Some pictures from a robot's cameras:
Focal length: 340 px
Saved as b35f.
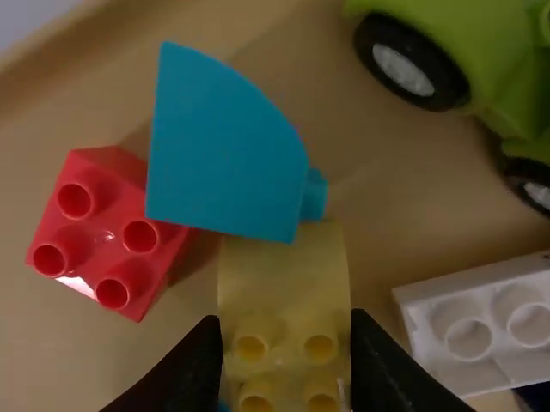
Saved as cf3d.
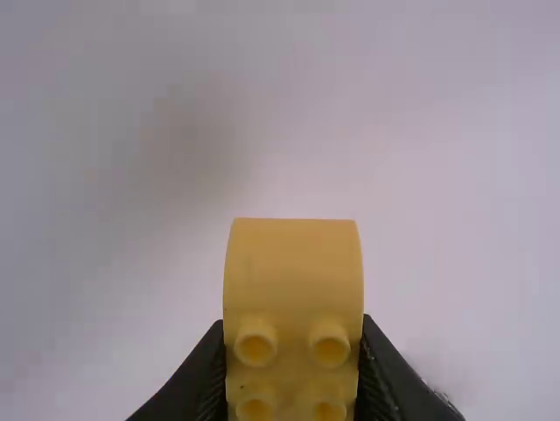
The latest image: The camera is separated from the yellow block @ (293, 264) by 7.6 cm.
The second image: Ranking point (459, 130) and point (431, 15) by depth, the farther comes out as point (459, 130).
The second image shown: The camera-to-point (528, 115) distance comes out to 20.9 cm.
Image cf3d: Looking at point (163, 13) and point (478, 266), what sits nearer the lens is point (163, 13).
